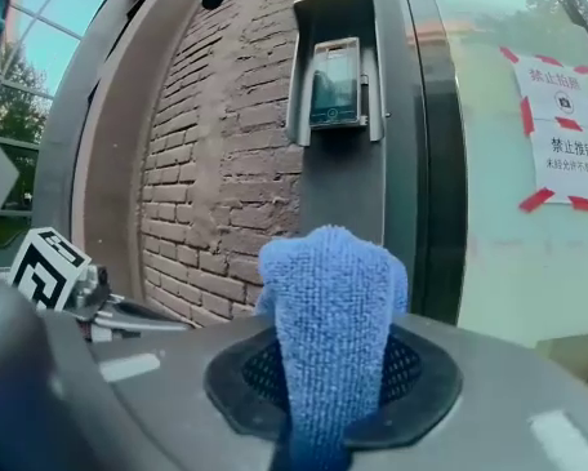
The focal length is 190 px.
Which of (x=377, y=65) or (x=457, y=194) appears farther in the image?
(x=457, y=194)

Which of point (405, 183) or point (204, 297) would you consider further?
point (204, 297)

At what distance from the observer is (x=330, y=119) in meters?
0.232

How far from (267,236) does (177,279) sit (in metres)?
0.424

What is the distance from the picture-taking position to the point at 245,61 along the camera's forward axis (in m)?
0.478

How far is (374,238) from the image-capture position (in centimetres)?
24.6

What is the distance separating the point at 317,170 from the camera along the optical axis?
276mm

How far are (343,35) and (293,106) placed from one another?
150 millimetres

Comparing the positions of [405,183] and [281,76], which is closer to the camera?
[405,183]

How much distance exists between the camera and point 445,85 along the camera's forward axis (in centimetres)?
28.9

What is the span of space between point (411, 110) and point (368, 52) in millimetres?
188

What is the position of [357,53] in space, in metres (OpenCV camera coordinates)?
(0.081, -0.265, 0.202)

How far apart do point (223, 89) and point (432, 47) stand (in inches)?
24.67

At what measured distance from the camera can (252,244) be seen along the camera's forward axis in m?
0.488

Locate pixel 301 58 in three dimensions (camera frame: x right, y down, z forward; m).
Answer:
(-0.002, -0.281, 0.243)

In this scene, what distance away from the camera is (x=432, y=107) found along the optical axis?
313 millimetres

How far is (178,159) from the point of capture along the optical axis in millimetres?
616

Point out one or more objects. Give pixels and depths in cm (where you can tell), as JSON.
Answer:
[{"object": "red-taped notice", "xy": [565, 134]}, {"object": "blue microfibre cloth", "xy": [332, 297], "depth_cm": 5.8}, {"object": "glass door", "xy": [503, 257]}]
